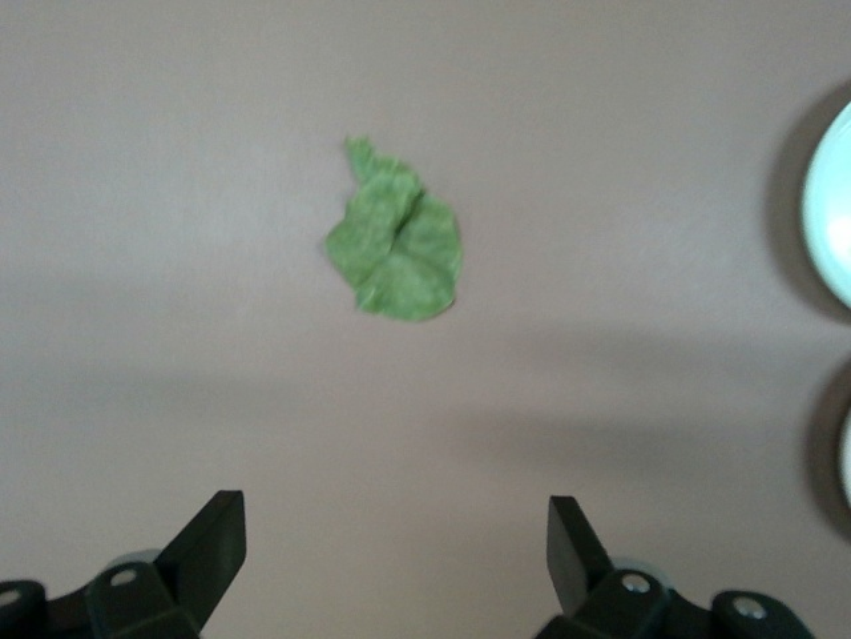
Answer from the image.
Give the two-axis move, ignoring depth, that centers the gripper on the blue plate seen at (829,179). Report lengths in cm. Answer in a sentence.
You point straight at the blue plate seen at (829,179) after moving 30.9 centimeters right and 15.2 centimeters up.

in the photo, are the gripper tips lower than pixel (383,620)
No.

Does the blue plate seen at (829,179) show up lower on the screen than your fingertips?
No.

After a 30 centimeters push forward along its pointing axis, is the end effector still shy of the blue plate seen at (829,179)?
no

